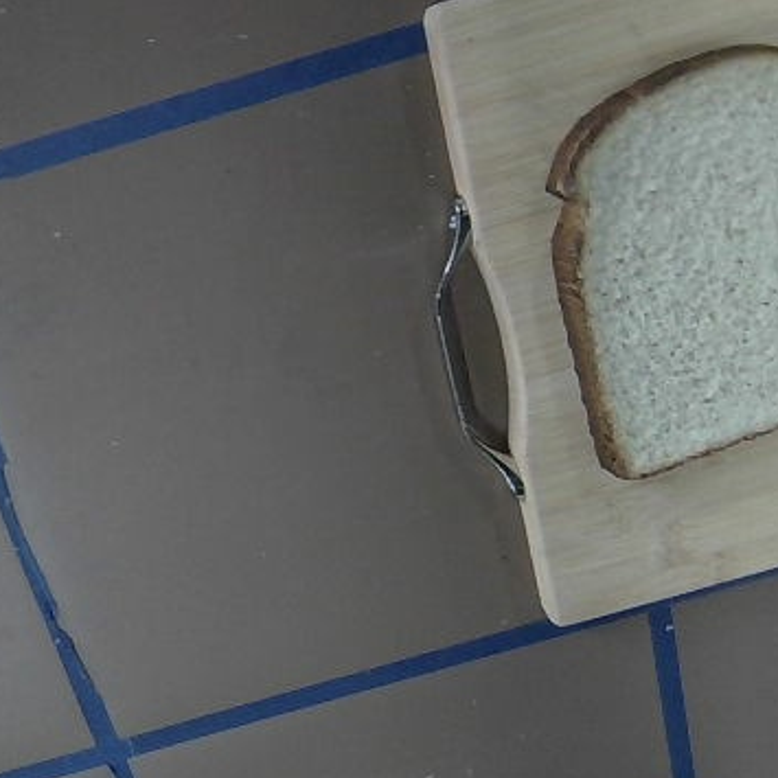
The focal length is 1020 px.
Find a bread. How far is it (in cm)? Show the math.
Position in the image: (711, 239)
Endpoints: (669, 67), (760, 433)
Span in the image = sqrt((760 - 669)^2 + (433 - 67)^2) = 377 px
Physical span ≈ 13.3 cm
Depth = focal length * physical span / span in the image = 1020 * 13.3 / 377 = 36.0 cm
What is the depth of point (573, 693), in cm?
43.8
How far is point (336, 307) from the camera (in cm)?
37.0
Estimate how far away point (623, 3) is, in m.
0.33
